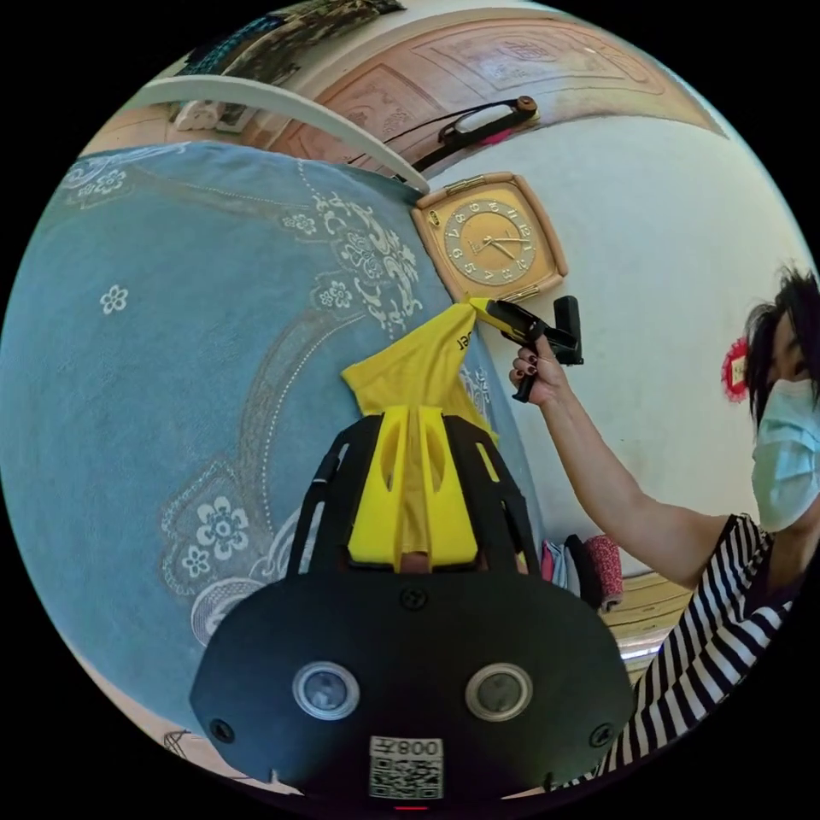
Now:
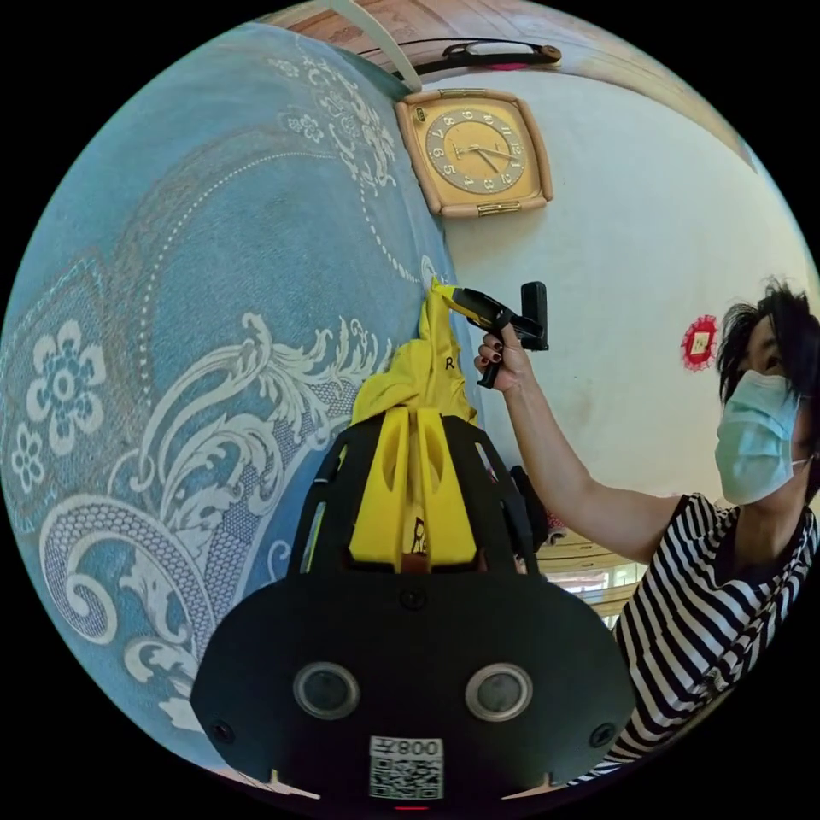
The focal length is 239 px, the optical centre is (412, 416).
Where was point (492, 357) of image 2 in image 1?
moved
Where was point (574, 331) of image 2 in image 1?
[613, 395]
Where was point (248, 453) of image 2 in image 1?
hidden
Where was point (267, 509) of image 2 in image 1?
hidden
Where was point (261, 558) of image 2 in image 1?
hidden
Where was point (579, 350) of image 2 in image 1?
[621, 412]
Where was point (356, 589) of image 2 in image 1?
on the gripper
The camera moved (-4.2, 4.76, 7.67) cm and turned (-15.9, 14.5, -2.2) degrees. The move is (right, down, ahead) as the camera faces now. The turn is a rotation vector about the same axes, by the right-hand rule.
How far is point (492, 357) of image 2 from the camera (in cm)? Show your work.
Match in image 1: it moved, so can't triangulate
Estimated depth ≈ 32.3 cm
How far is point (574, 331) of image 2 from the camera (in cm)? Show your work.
Match in image 1: (613, 395)
Lens distortion: too large to triangulate
Estimated depth ≈ 70.7 cm
